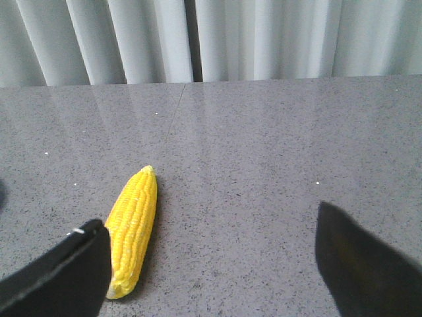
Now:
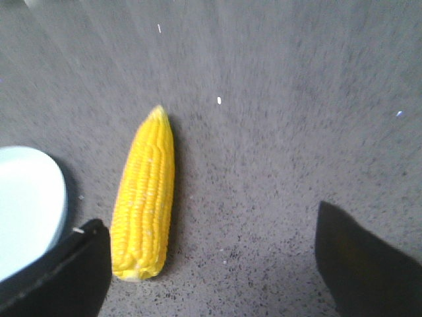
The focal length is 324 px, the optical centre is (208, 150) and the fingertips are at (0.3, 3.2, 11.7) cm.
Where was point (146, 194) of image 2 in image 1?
[129, 223]
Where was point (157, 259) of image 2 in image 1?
[131, 274]
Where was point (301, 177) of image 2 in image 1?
[258, 229]
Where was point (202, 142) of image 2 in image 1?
[181, 198]
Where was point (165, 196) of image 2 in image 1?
[145, 228]
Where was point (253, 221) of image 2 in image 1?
[216, 260]
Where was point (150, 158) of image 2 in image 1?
[136, 198]
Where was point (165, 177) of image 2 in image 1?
[147, 214]
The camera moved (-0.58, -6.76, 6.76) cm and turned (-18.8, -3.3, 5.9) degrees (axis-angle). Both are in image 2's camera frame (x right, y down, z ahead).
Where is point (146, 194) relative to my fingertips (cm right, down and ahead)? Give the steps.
In image 1: (129, 223)
Lens distortion: small
Corrected for the turn = (129, 223) rotated by (18.8, 3.3, -5.9) degrees = (152, 122)
Parallax in y = 122 - 194 = -72 px
Pixels from centre = 122 - 150 = -28 px
Depth = (focal length · move down - pixels from centre · move ahead) / parallax = (324 · (-6.76) - (-28) · 6.76) / (-72) = (-2190.24 - (-189.28)) / (-72) = -2000.96 / (-72) = 27.8 cm
Right of the camera = (x - centre x) · depth / focal length = (146 - 208) · 27.8 / 324 = -5.3 cm
Down from the camera = (y - centre y) · depth / focal length = (194 - 150) · 27.8 / 324 = 3.8 cm
From the fingertips = (right, down, depth) - fingertips = (-5.3, 3.8, 27.8) - (0.3, 3.2, 11.7) = (-5.6, 0.6, 16.1) cm
Between the fingers? no
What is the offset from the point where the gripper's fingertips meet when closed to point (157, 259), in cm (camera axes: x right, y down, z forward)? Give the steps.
In image 1: (131, 274)
Lens distortion: small
Corrected for the turn = (131, 274) rotated by (18.8, 3.3, -5.9) degrees = (162, 167)
Parallax in y = 167 - 259 = -92 px
Pixels from centre = 167 - 150 = 17 px
Depth = (focal length · move down - pixels from centre · move ahead) / parallax = (324 · (-6.76) - 17 · 6.76) / (-92) = (-2190.24 - 114.92) / (-92) = -2305.16 / (-92) = 25.1 cm
Right of the camera = (x - centre x) · depth / focal length = (157 - 208) · 25.1 / 324 = -4.0 cm
Down from the camera = (y - centre y) · depth / focal length = (259 - 150) · 25.1 / 324 = 8.4 cm
From the fingertips = (right, down, depth) - fingertips = (-4.0, 8.4, 25.1) - (0.3, 3.2, 11.7) = (-4.3, 5.2, 13.4) cm
Between the fingers? no
